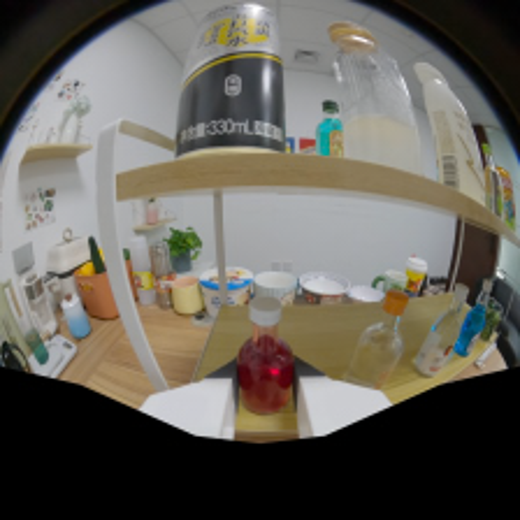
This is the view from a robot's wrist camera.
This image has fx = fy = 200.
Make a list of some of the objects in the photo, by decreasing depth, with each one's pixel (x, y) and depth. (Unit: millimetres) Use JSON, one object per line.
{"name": "green potted plant", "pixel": [184, 244], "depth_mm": 1241}
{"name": "white bowl", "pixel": [268, 284], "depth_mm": 568}
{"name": "white bowl", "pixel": [360, 293], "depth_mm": 567}
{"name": "white bottle", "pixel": [142, 277], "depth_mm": 536}
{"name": "yellow cup", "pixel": [416, 270], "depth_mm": 520}
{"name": "yellow cup", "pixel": [186, 293], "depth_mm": 510}
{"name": "orange container", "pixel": [96, 291], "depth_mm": 418}
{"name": "clear glass bottle", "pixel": [330, 131], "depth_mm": 160}
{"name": "clear glass bottle", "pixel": [374, 356], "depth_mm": 114}
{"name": "clear bottle orange cap", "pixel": [395, 300], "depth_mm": 107}

